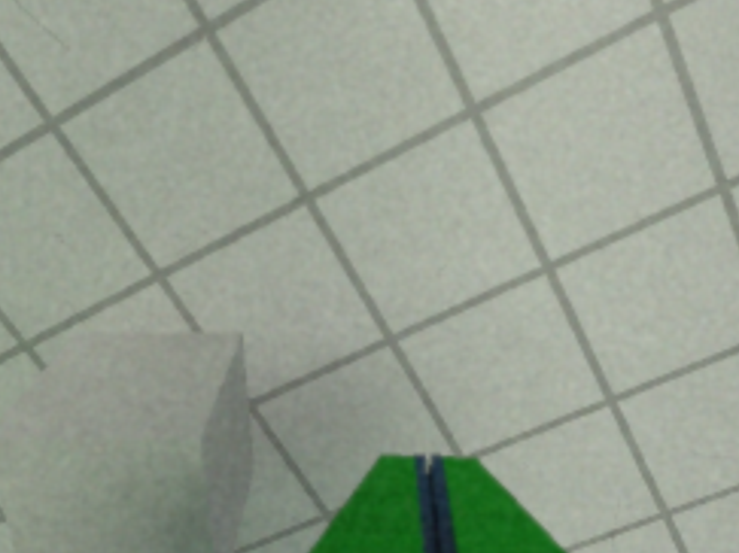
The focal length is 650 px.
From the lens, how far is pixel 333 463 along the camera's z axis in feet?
0.544

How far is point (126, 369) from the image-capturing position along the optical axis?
0.136 m

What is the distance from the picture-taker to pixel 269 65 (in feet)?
0.417

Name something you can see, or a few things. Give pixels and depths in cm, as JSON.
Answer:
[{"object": "cube", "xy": [129, 466], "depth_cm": 11.8}]

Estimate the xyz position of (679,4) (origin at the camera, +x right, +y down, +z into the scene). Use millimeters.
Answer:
(58, -51, 122)

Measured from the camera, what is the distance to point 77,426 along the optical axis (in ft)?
0.388

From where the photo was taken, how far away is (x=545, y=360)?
15.3 cm

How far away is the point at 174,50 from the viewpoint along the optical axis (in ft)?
0.413

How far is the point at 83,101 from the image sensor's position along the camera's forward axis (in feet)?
0.426

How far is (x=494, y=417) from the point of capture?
0.525 ft
